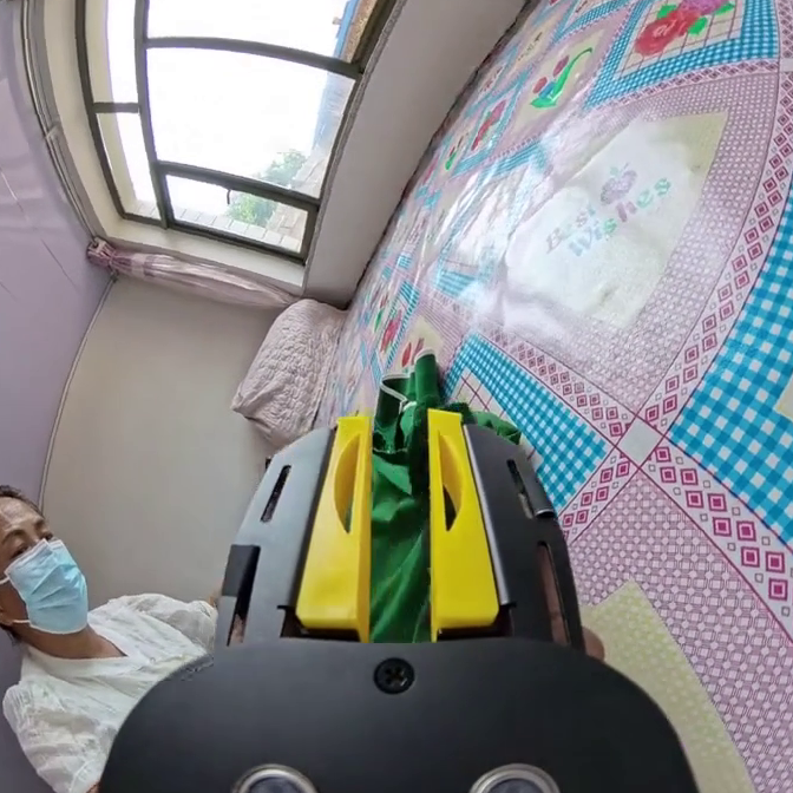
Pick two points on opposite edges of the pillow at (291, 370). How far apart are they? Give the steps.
Physical size ≈ 104.3 cm
Opposite edges: (263, 434), (321, 303)
Size in pixels = √((321 - 263)² + (434 - 303)²) = 143 px
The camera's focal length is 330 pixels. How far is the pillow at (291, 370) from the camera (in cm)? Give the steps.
Distance from the camera = focal length · physical size / size in pixels = 330 · 104.3 / 143 = 240.7 cm
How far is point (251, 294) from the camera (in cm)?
227.4
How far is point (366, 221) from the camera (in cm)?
161.0
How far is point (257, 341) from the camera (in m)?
2.564
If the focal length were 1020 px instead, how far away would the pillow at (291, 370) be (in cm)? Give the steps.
Distance from the camera = focal length · physical size / size in pixels = 1020 · 104.3 / 143 = 744.0 cm
